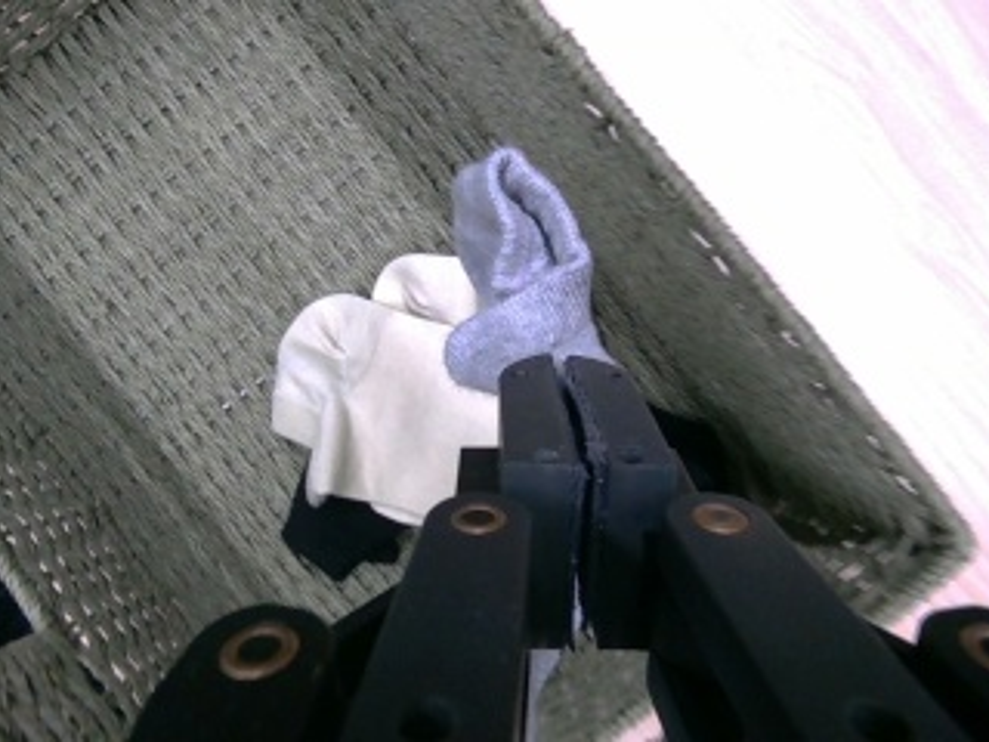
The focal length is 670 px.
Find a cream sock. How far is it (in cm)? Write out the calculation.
Location: (372, 406)
Edge pixels: (365, 497), (405, 316)
Size in pixels = sqrt((405 - 365)^2 + (497 - 316)^2) = 185 px
Actual size: about 7.6 cm
Depth = focal length * actual size / size in pixels = 670 * 7.6 / 185 = 27.5 cm
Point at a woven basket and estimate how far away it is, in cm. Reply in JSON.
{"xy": [146, 168], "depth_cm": 31.2}
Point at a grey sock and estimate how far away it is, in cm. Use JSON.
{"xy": [526, 255], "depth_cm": 13.5}
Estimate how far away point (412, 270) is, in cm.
28.2
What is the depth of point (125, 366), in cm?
30.8
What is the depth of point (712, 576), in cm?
6.3
